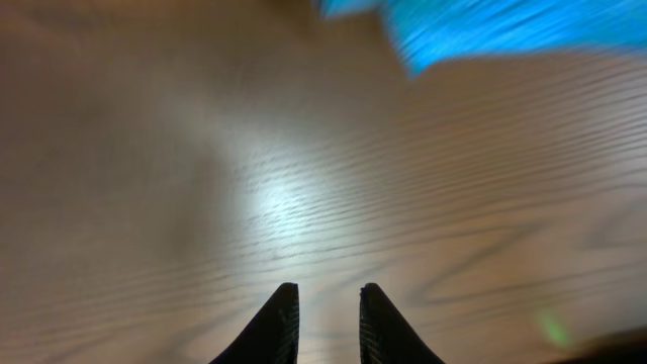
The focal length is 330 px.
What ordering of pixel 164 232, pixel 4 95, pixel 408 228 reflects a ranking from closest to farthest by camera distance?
pixel 4 95, pixel 164 232, pixel 408 228

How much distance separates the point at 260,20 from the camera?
141 millimetres

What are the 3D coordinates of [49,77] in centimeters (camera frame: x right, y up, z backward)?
(-12.1, 4.6, -14.2)

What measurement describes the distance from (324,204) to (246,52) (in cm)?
9.3

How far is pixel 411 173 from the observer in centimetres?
19.1

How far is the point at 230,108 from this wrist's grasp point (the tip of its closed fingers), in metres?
0.105

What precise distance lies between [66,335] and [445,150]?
0.280 meters

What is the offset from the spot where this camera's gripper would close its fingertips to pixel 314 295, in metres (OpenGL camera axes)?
(-0.007, -0.047, -0.139)

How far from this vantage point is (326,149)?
6.97 inches

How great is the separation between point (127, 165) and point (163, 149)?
21 mm

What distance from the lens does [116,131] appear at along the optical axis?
15.8 centimetres

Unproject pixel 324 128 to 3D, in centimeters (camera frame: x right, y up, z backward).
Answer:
(-0.1, 2.8, -17.1)

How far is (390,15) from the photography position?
0.147 meters

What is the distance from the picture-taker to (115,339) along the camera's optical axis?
9.17 inches

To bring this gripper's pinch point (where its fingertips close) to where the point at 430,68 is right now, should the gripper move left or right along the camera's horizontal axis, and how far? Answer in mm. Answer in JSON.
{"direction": "right", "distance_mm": 52}

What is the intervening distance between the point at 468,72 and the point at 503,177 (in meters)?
0.074

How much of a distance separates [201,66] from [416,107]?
0.107 meters

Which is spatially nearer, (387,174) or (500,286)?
(387,174)

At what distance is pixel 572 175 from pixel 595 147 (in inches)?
0.82

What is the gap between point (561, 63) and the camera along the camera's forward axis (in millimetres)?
169

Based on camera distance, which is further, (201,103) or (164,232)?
(164,232)

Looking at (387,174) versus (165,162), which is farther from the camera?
(387,174)

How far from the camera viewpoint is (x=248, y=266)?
0.698 ft

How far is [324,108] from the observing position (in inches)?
6.51

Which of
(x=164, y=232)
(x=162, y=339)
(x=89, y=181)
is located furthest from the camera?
(x=162, y=339)

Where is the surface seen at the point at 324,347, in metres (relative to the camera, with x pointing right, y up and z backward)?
(-0.002, -0.134, -0.266)

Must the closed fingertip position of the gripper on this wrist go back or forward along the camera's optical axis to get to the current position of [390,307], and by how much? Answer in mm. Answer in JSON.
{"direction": "back", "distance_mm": 18}
